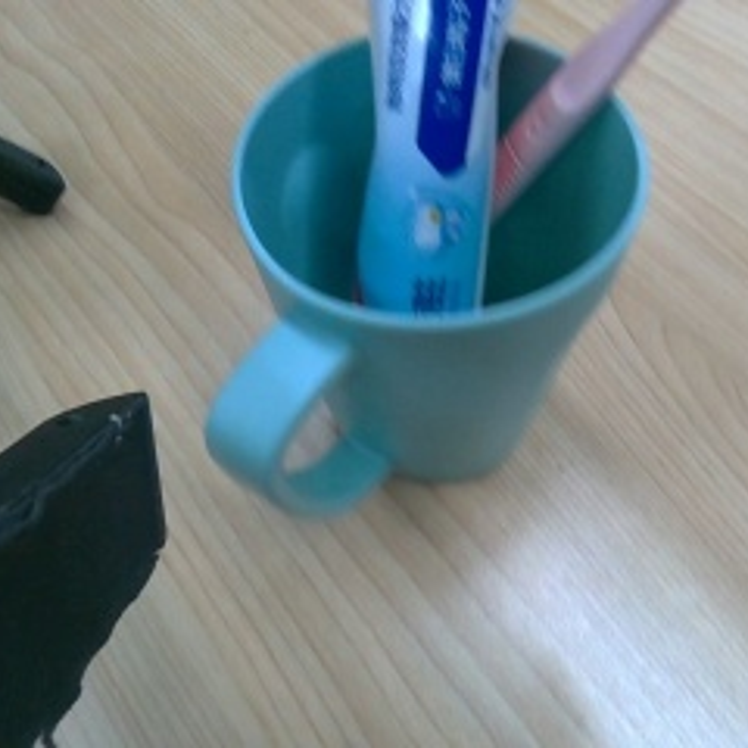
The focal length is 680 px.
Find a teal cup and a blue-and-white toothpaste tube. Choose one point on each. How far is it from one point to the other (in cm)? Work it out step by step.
Teal cup: pixel (431, 384), depth ≈ 14.1 cm
Blue-and-white toothpaste tube: pixel (441, 38), depth ≈ 12.6 cm
Difference in the image plane ≈ 6.5 cm
Depth difference = 14.1 − 12.6 = 1.5 cm
Total distance = √(difference in the image plane² + depth difference²) = √(6.5² + 1.5²) = 6.7 cm
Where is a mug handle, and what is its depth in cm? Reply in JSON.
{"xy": [297, 363], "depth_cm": 12.9}
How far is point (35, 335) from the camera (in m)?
0.243
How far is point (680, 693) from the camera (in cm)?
18.2
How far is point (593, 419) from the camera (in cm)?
22.2
